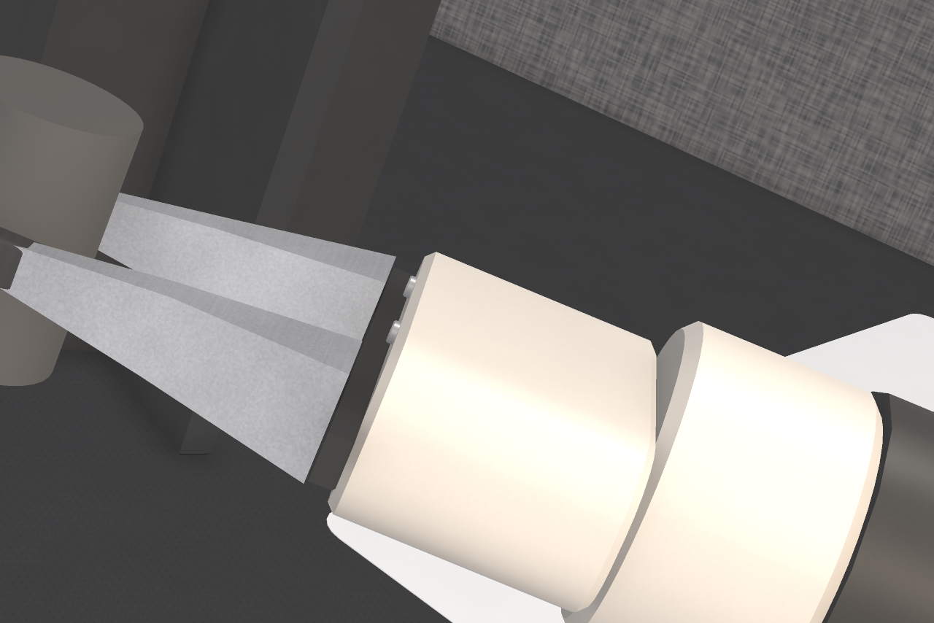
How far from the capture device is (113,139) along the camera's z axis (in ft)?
1.63

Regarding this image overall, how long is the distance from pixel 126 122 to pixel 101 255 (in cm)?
191.4

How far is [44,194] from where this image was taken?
49.4cm

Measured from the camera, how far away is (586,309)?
299.2 centimetres

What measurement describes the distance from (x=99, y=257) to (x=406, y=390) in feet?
6.43

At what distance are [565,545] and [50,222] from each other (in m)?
0.13

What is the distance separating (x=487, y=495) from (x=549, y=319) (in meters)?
0.07

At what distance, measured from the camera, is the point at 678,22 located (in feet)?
11.86

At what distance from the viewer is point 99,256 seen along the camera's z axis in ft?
7.87

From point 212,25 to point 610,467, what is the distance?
6.131 ft

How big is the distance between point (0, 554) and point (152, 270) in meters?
1.59

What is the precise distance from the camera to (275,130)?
2201 millimetres

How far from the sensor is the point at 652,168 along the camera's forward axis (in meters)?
3.55

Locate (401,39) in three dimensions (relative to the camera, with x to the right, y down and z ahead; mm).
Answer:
(-67, -278, 2450)

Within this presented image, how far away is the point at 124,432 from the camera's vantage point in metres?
2.33

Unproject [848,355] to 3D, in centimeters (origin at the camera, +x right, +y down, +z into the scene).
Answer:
(14.4, 1.7, 90.6)

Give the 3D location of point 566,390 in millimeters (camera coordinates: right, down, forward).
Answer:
(20, 16, 490)

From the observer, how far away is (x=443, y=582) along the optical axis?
0.66 meters
